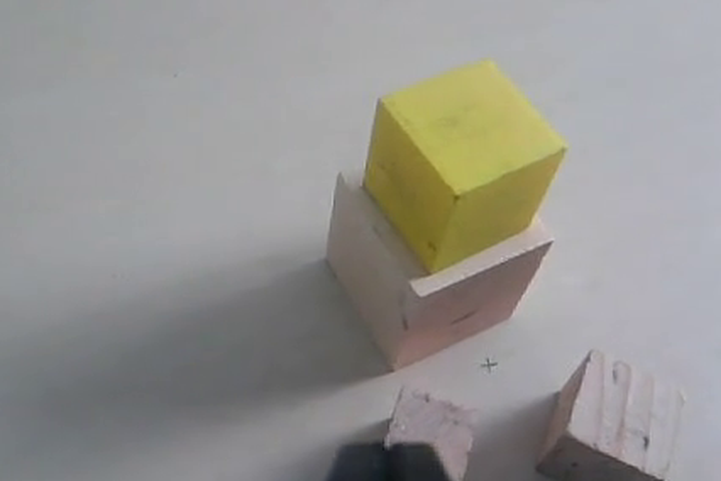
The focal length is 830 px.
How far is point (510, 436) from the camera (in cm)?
43.4
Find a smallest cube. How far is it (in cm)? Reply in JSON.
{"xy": [610, 444], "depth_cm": 38.5}
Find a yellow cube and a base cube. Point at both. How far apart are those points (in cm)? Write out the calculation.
Yellow cube: at (462, 160), depth ~ 34.3 cm
Base cube: at (417, 312), depth ~ 39.1 cm
Offset in the image plane ~ 6.7 cm
Depth offset = 39.1 - 34.3 = 4.8 cm
Distance = sqrt(offset in the image plane**2 + depth offset**2) = sqrt(6.7**2 + 4.8**2) = 8.2 cm
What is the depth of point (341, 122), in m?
0.53
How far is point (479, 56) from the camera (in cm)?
57.9
